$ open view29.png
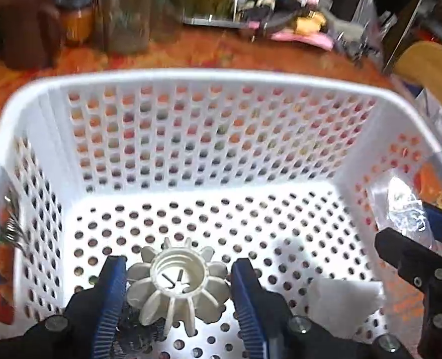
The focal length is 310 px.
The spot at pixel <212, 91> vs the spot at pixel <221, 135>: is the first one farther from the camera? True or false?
false

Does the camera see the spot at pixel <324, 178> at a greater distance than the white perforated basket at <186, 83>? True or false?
true

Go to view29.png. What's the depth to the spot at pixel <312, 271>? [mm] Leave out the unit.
284

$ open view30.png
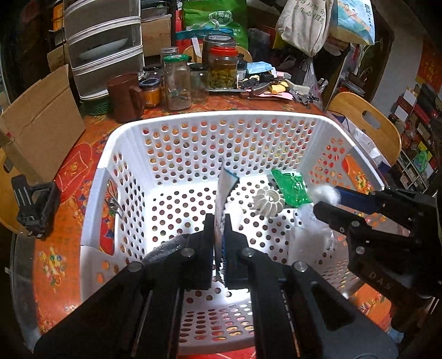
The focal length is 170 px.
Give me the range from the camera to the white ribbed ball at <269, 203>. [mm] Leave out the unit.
242

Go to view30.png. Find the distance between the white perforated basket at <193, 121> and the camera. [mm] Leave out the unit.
212

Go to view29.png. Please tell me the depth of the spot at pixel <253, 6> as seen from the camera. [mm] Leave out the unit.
557

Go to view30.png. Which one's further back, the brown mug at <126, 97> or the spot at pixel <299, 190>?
brown mug at <126, 97>

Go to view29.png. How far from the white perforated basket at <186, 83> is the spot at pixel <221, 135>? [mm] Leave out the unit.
62

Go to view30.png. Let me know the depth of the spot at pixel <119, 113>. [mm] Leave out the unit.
403

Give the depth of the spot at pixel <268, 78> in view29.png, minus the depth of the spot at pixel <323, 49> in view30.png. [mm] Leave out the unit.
-442

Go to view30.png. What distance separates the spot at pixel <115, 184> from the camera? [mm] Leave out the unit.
160

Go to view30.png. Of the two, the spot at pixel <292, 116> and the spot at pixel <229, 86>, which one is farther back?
spot at pixel <229, 86>

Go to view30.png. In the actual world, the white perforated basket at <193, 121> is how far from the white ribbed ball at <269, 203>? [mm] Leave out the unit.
158

